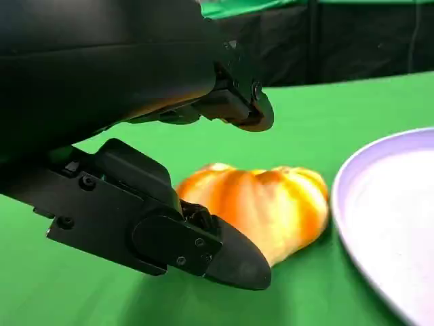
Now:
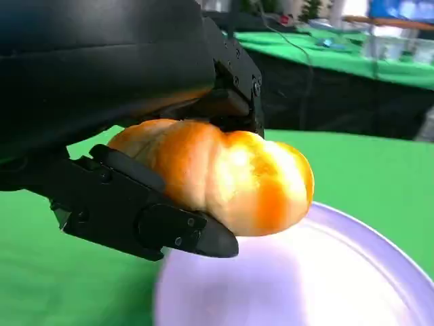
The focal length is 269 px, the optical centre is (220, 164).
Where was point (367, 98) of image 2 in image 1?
out of view
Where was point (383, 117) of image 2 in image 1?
out of view
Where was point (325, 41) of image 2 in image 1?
out of view
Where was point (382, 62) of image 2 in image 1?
out of view
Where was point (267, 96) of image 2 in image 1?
[362, 52]
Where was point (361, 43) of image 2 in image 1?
out of view
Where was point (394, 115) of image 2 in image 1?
out of view
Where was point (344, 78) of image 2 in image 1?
out of view
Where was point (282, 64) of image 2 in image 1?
[379, 9]
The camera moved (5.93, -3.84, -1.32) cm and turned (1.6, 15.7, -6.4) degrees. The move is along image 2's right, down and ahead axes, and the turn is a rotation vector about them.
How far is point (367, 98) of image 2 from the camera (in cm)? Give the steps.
In image 1: out of view, so can't triangulate
Depth by eye ≈ 76.3 cm
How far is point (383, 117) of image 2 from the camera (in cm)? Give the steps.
In image 1: out of view, so can't triangulate
Depth by eye ≈ 78.5 cm
